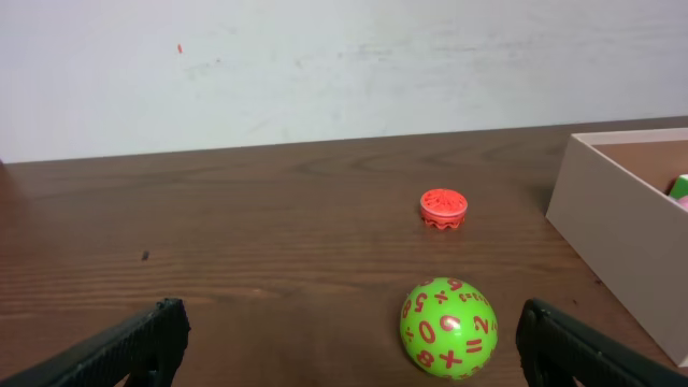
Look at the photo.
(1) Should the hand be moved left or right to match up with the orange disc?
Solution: Right
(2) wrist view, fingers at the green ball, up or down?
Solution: Down
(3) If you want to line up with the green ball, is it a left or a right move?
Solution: Right
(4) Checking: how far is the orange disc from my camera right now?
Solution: 15.4 inches
